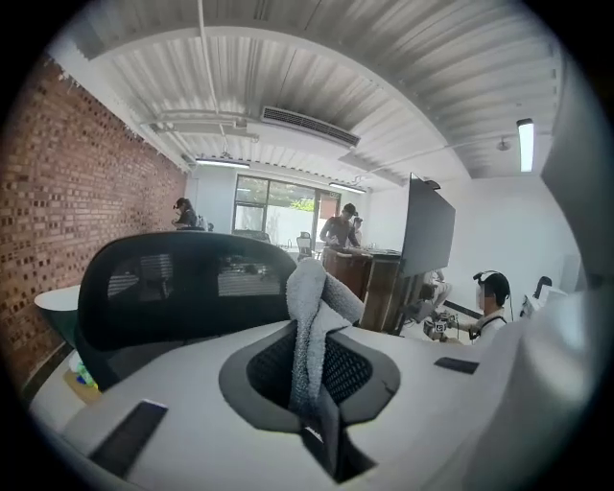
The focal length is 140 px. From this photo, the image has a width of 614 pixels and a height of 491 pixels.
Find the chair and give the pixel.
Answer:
[173,288]

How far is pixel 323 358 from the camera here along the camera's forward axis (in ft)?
0.29

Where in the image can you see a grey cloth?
(309, 321)
